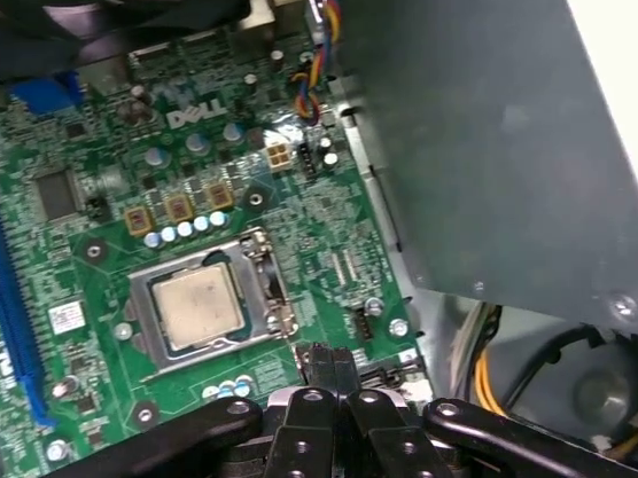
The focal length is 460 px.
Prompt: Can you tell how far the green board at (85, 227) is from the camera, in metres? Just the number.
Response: 0.201

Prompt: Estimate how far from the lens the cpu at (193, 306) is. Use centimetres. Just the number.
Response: 19.7

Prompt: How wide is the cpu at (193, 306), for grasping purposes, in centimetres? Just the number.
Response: 3.4

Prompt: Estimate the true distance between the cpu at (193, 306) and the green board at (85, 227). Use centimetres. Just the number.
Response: 6.0

